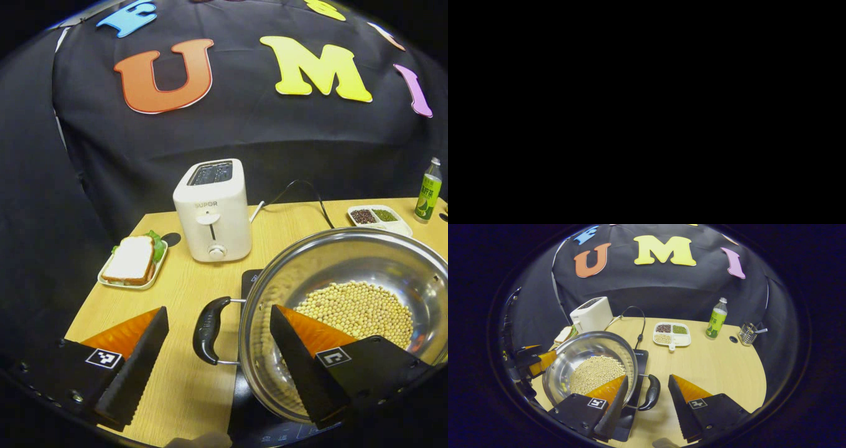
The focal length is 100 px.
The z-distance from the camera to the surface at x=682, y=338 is 39.1 centimetres.
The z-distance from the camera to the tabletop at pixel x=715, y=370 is 27.3 centimetres.
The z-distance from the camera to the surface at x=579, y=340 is 24.8 centimetres.
